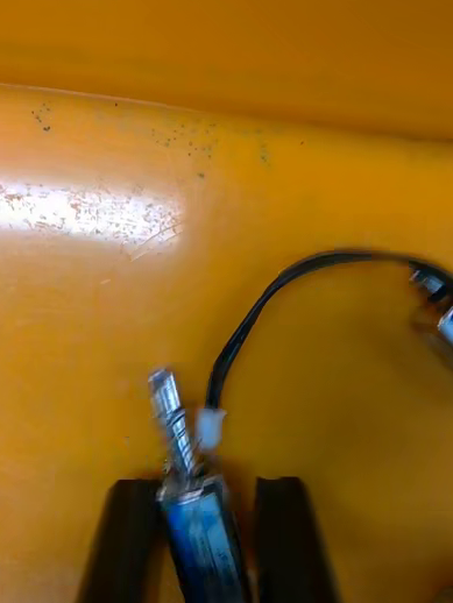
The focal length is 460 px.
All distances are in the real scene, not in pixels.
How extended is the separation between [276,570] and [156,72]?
10.3 centimetres

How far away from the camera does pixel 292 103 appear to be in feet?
0.341

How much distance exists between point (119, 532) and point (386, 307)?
73 millimetres

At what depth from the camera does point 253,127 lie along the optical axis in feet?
0.347

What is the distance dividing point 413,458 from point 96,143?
10.4 cm

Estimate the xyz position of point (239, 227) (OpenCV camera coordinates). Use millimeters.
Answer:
(3, -17, 106)

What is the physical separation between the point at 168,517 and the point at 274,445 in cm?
2.8

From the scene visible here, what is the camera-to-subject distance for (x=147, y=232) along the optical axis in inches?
4.13

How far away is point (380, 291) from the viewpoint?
0.107m

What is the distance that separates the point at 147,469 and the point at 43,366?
3.3 cm

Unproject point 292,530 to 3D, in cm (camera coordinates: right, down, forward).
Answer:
(1.2, 4.2, 8.7)

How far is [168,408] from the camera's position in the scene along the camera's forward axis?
102mm

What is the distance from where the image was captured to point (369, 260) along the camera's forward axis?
0.350 feet

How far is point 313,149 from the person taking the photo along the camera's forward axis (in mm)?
106

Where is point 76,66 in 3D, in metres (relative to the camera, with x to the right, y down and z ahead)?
(-0.034, -0.054, 0.100)

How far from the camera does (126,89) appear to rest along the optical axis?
103mm

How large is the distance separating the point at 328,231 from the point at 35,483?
3.50 inches

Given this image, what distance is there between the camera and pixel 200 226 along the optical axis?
0.346ft
